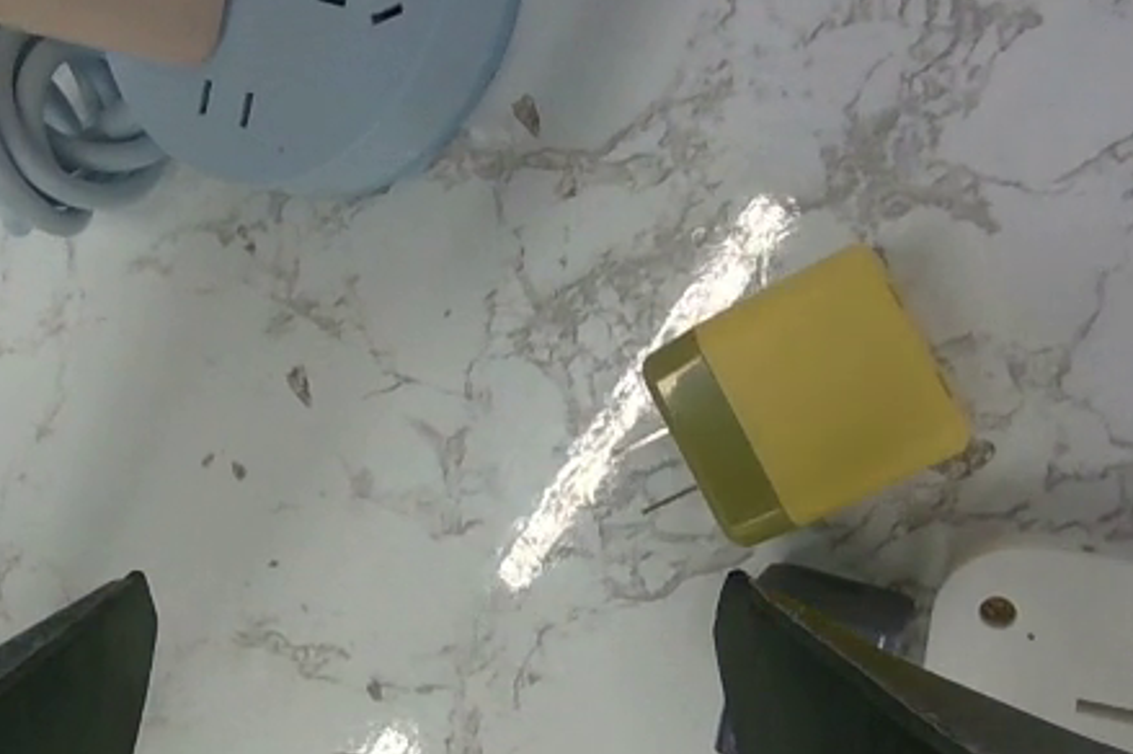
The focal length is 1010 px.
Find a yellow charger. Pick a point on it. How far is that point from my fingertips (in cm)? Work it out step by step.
Where the fingertips would meet: at (431, 608), depth ≈ 14.9 cm
Yellow charger: at (811, 393), depth ≈ 17.5 cm
Forward = object depth − fingertip depth = 17.5 − 14.9 = 2.6 cm
Right of the fingertips ≈ 6.6 cm
Down from the fingertips ≈ -3.3 cm
Total distance = √(forward² + right² + down²) = √(2.6² + 6.6² + (-3.3)²) = 7.8 cm
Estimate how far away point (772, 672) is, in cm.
12.6
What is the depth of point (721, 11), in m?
0.198
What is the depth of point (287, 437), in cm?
27.1
